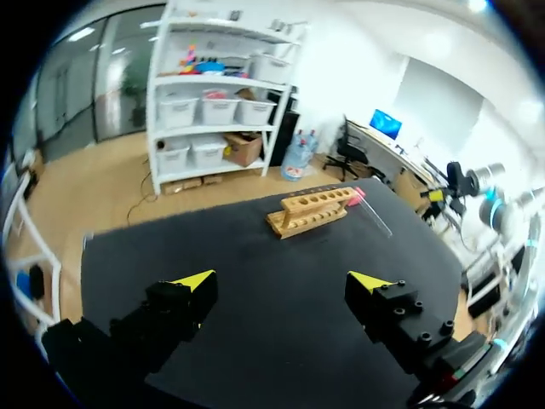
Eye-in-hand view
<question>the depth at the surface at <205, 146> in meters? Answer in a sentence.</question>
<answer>The image puts the surface at <205, 146> at a depth of 1.37 m.</answer>
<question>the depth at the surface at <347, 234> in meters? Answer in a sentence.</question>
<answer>The image puts the surface at <347, 234> at a depth of 0.46 m.</answer>
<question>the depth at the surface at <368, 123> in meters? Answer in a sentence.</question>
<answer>The image puts the surface at <368, 123> at a depth of 2.65 m.</answer>
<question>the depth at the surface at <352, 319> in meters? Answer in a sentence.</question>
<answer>The image puts the surface at <352, 319> at a depth of 0.28 m.</answer>
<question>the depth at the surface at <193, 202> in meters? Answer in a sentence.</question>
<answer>The image puts the surface at <193, 202> at a depth of 1.43 m.</answer>
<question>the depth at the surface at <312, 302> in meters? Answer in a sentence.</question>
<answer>The image puts the surface at <312, 302> at a depth of 0.29 m.</answer>
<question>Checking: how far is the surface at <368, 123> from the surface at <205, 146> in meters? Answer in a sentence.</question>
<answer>A straight line from the surface at <368, 123> to the surface at <205, 146> would be 2.71 m long.</answer>
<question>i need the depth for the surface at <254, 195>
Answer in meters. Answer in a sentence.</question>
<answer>The distance from the camera to the surface at <254, 195> is 1.69 m.</answer>
